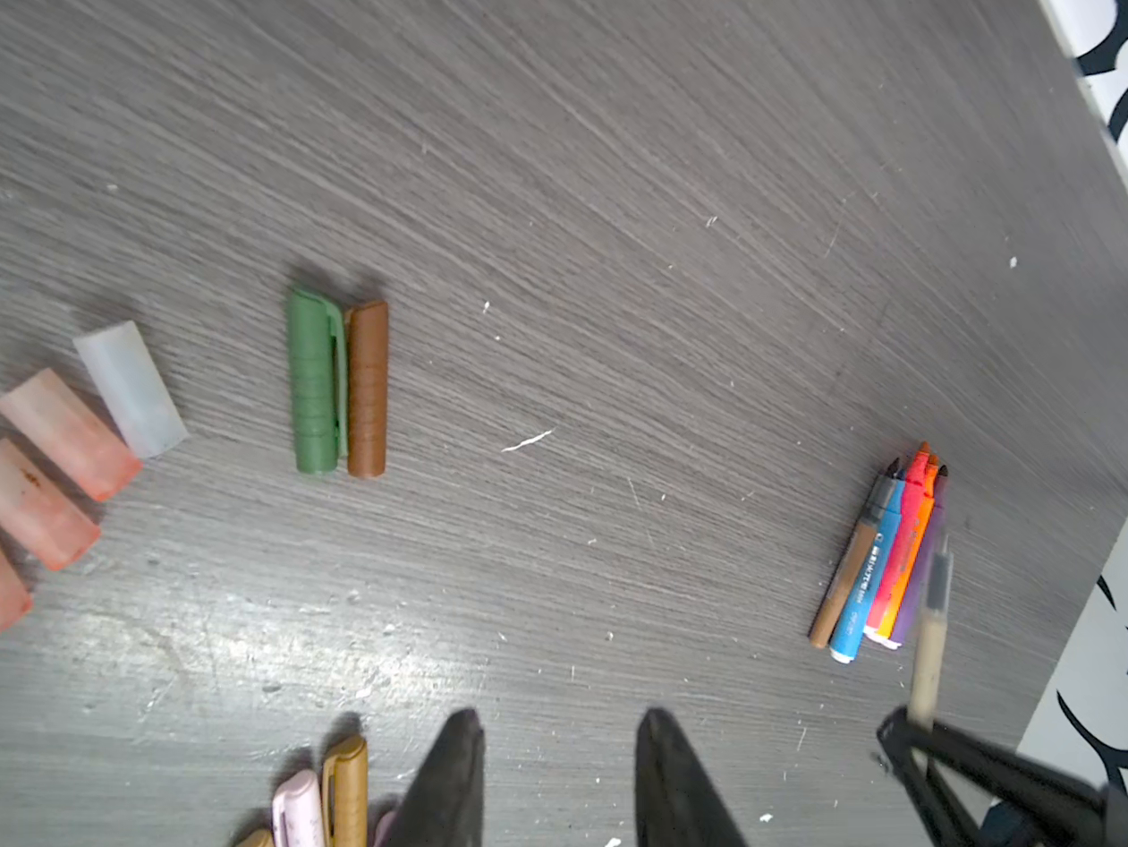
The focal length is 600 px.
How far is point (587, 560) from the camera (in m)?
0.28
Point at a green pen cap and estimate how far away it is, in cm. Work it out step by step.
Location: (315, 315)
Endpoints: (314, 293), (323, 471)
Span in pixels = √((323 − 314)² + (471 − 293)²) = 178 px
True span ≈ 5.6 cm
Depth = focal length × true span / span in pixels = 600 × 5.6 / 178 = 18.9 cm
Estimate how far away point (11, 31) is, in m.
0.15
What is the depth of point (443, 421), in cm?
23.3
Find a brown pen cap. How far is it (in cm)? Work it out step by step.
Location: (368, 320)
Endpoints: (367, 303), (367, 476)
Span in pixels = 476 − 303 = 173 px
True span ≈ 5.6 cm
Depth = focal length × true span / span in pixels = 600 × 5.6 / 173 = 19.4 cm
